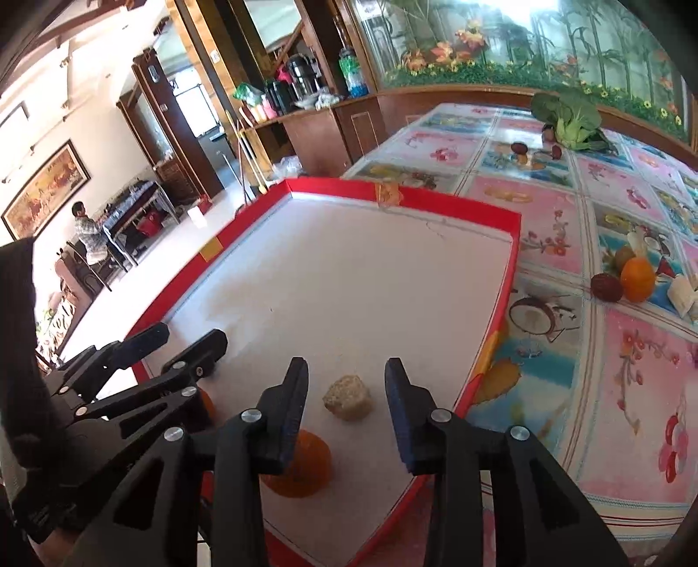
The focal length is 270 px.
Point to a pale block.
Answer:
(683, 297)

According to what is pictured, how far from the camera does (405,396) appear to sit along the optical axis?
89 mm

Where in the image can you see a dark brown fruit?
(607, 287)

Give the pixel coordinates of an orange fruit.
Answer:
(638, 279)

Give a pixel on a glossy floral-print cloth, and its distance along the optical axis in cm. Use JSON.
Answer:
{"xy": [545, 210], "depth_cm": 19.6}

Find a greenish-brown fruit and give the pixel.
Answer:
(625,257)

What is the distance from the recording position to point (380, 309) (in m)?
0.17

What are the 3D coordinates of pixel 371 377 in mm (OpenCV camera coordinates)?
(14, 45, 142)

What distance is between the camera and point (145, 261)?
8.278 feet

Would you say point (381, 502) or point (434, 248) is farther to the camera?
point (434, 248)

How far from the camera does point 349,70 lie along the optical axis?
3.362 feet

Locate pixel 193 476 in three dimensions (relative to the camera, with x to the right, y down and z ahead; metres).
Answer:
(-0.044, 0.053, 0.055)

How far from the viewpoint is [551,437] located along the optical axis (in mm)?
92

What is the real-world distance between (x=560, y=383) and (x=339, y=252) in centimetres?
18.6

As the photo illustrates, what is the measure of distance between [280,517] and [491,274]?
7.72 inches

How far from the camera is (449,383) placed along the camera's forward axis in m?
0.13

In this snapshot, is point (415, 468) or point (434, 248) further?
point (434, 248)

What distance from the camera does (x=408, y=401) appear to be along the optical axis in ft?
0.28

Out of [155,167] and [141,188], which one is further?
[155,167]

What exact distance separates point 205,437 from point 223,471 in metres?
0.02

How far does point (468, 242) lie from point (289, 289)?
144 mm

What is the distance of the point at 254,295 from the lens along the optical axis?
0.21 meters

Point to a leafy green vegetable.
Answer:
[567, 118]
